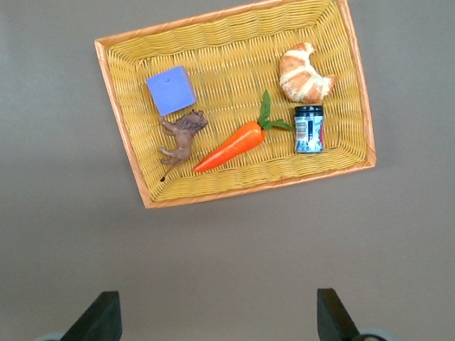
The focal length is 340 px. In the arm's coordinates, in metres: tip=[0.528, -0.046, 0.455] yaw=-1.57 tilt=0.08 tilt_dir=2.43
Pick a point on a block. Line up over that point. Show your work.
Block: at (169, 86)
Going straight down, the gripper lands at: (246, 164)
Error right in the image ≈ -0.116 m
Error up in the image ≈ 0.130 m
Image right, in the arm's axes = (cos(yaw), sin(yaw)) = (cos(-1.57), sin(-1.57)) = (0.001, -1.000)
Image up, in the arm's axes = (-sin(yaw), cos(yaw)) = (1.000, 0.001)
Move = error right × image right + error up × image up = -0.116 × (0.001, -1.000) + 0.130 × (1.000, 0.001) = (0.130, 0.116) m
Goal = tip + move = (0.528, -0.046) + (0.130, 0.116) = (0.658, 0.070) m
Length of the move = √(0.130² + 0.116²) = 0.174 m
Lined up before moving (within 0.02 m)? 0.174 ≥ 0.02, so no
